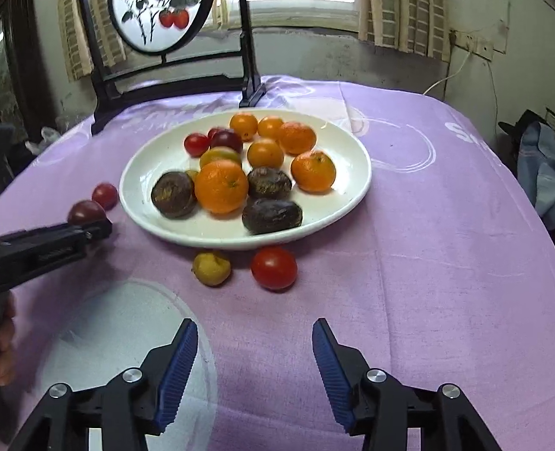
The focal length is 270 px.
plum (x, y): (86, 212)
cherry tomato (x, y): (106, 195)
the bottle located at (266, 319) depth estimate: no bottle in view
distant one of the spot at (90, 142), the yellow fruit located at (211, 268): the spot at (90, 142)
